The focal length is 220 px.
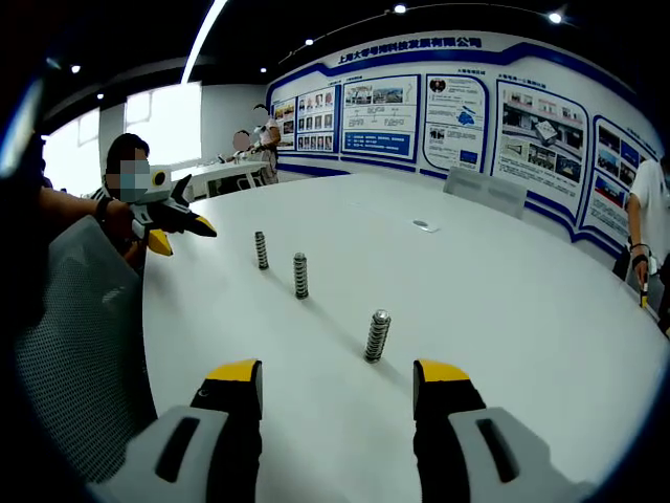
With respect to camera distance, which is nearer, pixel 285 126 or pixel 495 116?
pixel 495 116

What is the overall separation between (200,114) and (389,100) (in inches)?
138.85

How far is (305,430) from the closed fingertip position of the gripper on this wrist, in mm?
74

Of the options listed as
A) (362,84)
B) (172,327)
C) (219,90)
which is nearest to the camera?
(172,327)

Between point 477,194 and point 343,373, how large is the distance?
40.64 inches

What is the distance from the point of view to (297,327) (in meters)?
0.23

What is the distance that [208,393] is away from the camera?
0.07m

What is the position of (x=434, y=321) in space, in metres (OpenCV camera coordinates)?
(0.114, 0.074, 0.238)

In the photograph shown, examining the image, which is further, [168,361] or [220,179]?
[220,179]

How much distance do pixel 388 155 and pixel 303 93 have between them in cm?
209.3

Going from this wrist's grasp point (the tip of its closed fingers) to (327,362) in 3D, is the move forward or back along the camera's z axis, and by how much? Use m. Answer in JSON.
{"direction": "forward", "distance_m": 0.064}

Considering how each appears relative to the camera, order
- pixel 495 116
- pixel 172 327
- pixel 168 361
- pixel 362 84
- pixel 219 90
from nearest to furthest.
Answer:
1. pixel 168 361
2. pixel 172 327
3. pixel 495 116
4. pixel 362 84
5. pixel 219 90

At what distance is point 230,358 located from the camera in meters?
0.18

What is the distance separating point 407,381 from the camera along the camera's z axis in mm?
170

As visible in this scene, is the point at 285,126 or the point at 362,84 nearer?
the point at 362,84

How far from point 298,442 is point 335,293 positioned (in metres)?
0.19

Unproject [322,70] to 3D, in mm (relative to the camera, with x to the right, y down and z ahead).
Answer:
(-244, -2885, 2475)

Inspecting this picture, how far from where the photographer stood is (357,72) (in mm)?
2114

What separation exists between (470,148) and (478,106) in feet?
1.47

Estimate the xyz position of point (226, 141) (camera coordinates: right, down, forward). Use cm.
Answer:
(-227.8, -237.6, 362.1)

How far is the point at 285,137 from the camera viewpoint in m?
3.71

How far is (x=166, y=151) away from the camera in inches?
110.96

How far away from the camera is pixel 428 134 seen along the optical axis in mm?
1877

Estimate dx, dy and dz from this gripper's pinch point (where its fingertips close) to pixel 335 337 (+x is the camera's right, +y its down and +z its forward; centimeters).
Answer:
(-0.7, 1.9, 9.1)

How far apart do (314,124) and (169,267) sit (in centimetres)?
345.9

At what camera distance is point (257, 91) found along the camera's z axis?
11.579 feet

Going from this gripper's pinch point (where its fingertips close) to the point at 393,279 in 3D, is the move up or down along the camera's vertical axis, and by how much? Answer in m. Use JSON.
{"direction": "up", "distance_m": 0.032}
